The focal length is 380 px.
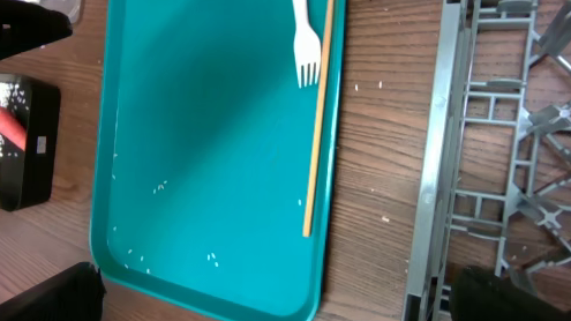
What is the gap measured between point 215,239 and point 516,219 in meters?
0.27

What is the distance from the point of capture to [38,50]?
537 millimetres

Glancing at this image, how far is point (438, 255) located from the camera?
24.5 centimetres

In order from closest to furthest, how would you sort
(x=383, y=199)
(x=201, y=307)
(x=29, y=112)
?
1. (x=383, y=199)
2. (x=201, y=307)
3. (x=29, y=112)

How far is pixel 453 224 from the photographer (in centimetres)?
27.8

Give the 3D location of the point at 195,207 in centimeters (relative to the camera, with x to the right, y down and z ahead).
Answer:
(-9.6, 4.9, 39.7)

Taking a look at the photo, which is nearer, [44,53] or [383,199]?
[383,199]

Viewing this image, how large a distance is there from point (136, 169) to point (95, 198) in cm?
6.8

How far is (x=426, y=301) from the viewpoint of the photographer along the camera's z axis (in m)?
0.22

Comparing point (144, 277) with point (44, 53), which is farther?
point (44, 53)

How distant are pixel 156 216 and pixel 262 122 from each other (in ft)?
0.56

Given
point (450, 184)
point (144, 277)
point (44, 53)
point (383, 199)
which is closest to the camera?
point (450, 184)

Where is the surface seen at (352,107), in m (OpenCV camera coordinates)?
(0.058, -0.046, 0.327)

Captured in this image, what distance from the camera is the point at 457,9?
19.7cm

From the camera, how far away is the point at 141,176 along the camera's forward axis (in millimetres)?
434

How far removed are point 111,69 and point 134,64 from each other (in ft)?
0.10

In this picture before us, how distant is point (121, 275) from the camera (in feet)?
1.42

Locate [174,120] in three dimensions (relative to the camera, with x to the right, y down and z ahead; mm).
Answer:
(-123, -44, 413)

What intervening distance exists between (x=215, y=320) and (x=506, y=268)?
0.905ft

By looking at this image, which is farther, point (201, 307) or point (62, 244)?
point (62, 244)

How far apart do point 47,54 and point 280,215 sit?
43.4 cm

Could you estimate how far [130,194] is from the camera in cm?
44.1

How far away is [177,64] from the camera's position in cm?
41.3
